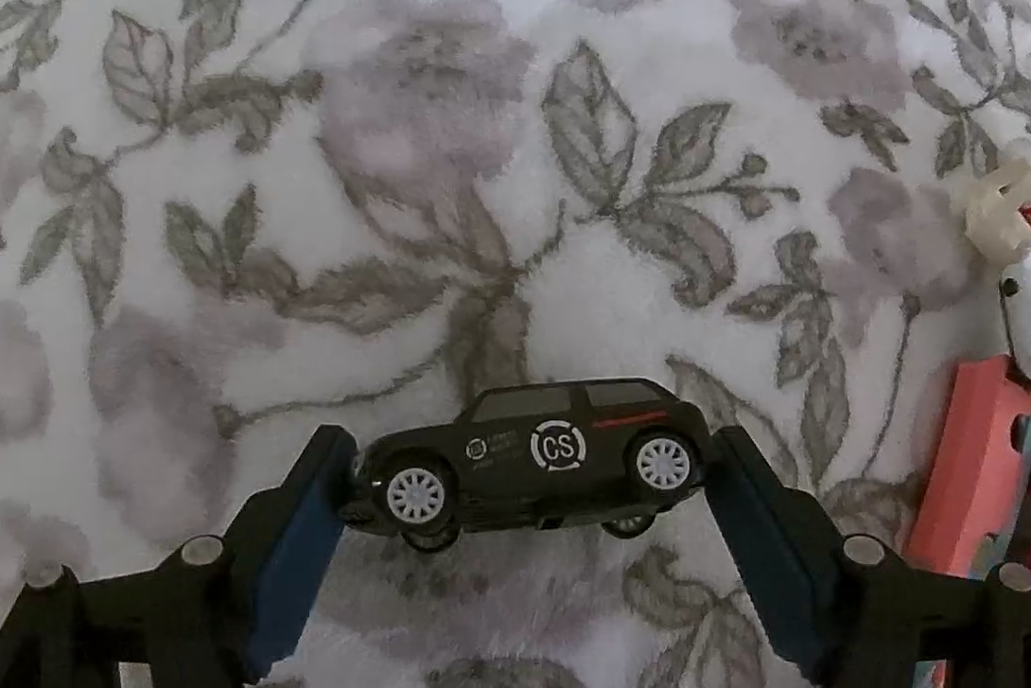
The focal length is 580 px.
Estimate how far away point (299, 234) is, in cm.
14.1
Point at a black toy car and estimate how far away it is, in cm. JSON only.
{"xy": [584, 450], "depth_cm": 9.8}
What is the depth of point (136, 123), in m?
0.144
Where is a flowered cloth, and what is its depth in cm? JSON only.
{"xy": [389, 41], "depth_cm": 15.6}
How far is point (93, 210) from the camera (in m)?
0.137
